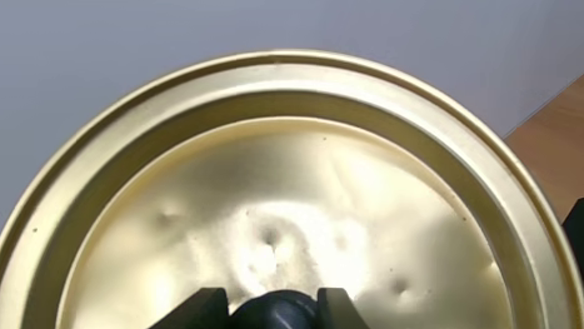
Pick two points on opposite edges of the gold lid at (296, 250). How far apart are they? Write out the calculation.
True size: about 16.1 cm
Endpoints: (11, 216), (581, 284)
Size in pixels = sqrt((581 - 11)^2 + (284 - 216)^2) = 574 px
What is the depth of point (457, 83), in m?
0.551
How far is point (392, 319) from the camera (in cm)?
14.5
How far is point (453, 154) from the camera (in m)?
0.144
